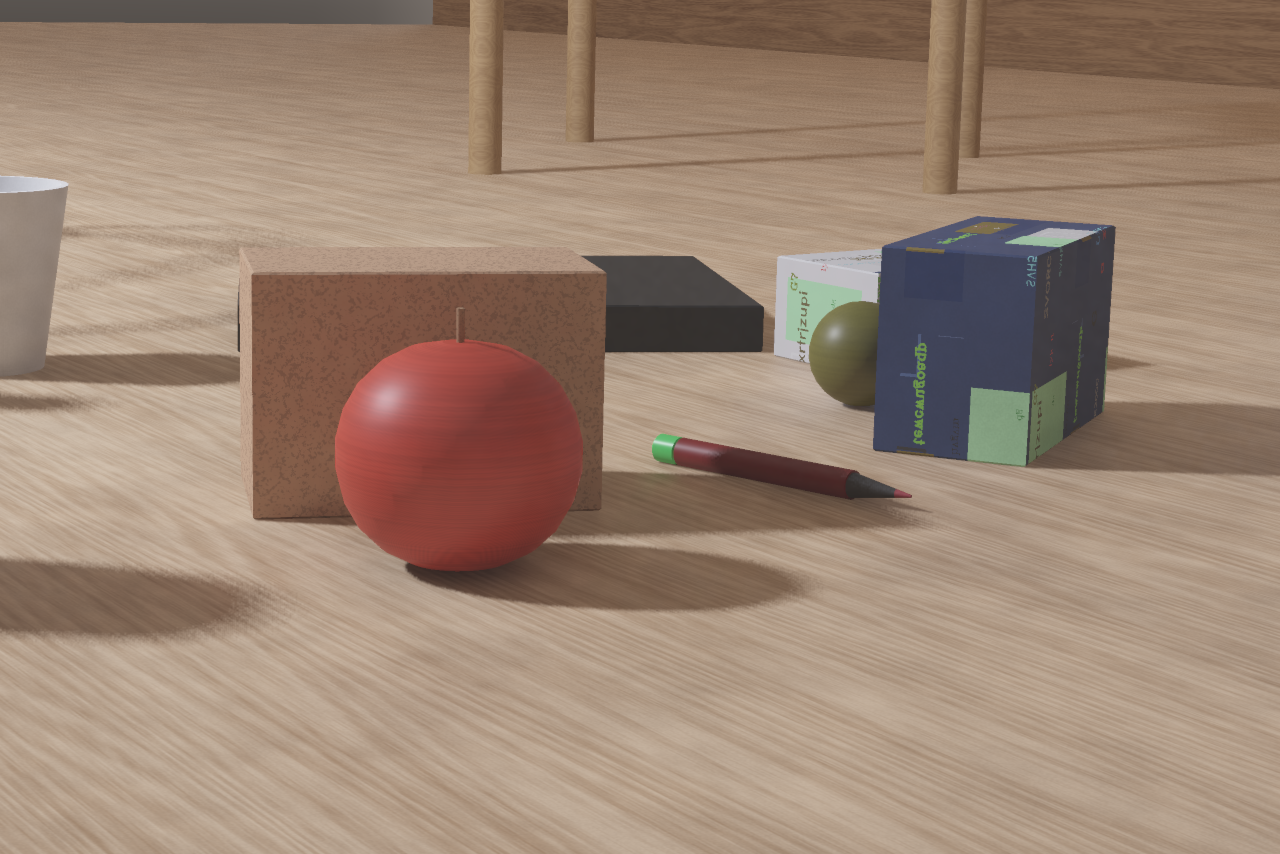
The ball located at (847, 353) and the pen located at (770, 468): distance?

The Euclidean distance from the ball located at (847, 353) to the pen located at (770, 468) measures 147 mm.

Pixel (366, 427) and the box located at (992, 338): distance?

The Euclidean distance from pixel (366, 427) to the box located at (992, 338) measures 284 mm.

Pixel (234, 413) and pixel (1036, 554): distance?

The Euclidean distance from pixel (234, 413) to pixel (1036, 554) measures 348 mm.

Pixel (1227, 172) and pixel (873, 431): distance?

The Euclidean distance from pixel (1227, 172) to pixel (873, 431) measures 1356 mm.

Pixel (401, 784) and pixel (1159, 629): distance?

The Euclidean distance from pixel (401, 784) to pixel (1159, 629) measures 244 mm.

